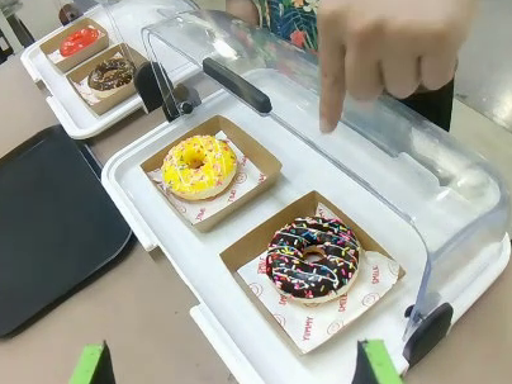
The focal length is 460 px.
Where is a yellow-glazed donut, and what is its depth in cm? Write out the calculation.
Location: (199, 166)
Opposite edges: (162, 167), (236, 167)
Size in pixels = 236 − 162 = 74 px
True size ≈ 9.3 cm
Distance from the camera = focal length × true size / size in pixels = 460 × 9.3 / 74 = 57.8 cm
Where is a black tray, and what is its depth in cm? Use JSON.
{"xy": [39, 227], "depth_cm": 62.0}
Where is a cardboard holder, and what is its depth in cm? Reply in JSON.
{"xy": [217, 124], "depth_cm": 61.3}
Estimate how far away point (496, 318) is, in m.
0.38
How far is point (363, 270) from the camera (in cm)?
43.8
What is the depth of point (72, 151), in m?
0.70
